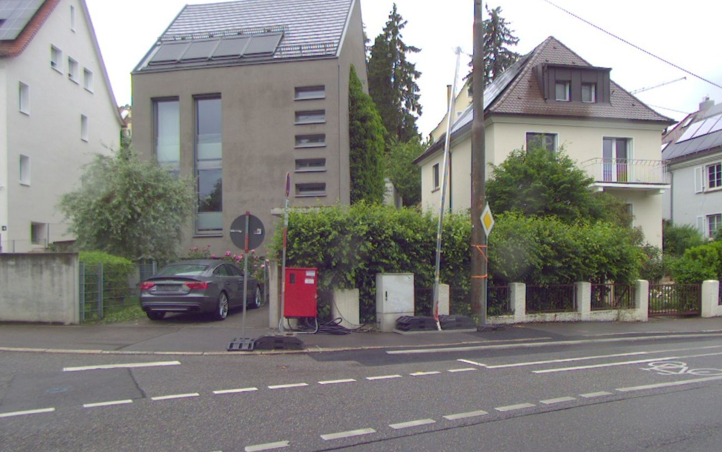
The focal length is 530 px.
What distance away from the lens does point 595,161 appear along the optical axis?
25.1 metres

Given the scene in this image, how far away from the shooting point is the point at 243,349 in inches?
333

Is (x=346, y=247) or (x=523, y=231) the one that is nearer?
(x=346, y=247)

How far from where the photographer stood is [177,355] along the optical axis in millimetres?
8031

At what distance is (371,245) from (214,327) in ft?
12.5

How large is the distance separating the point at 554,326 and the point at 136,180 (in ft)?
38.2

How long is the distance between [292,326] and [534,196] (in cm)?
1104

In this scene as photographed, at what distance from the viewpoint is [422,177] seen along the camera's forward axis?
109 feet

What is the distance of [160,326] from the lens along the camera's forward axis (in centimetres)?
1077

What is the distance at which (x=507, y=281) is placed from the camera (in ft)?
44.4

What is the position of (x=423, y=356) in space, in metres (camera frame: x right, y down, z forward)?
(1.00, 2.00, 8.31)

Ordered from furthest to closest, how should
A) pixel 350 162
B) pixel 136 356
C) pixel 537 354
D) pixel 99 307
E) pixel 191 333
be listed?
pixel 350 162, pixel 99 307, pixel 191 333, pixel 537 354, pixel 136 356

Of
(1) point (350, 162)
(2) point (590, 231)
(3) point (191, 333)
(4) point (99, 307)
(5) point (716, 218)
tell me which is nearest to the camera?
(3) point (191, 333)

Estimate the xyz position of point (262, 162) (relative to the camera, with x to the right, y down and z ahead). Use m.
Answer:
(-3.50, -2.15, 18.90)

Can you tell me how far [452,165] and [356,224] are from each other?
1792 cm

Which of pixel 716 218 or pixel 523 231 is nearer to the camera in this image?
pixel 523 231

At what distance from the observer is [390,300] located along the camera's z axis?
11.3 m

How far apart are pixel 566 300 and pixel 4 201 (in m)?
21.9

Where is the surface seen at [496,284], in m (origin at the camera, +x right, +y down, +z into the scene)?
(3.59, 1.49, 14.01)

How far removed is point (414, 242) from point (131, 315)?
273 inches

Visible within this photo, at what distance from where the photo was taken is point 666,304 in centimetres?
2068

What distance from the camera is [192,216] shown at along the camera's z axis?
19.3 m

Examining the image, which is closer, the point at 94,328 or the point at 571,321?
the point at 94,328
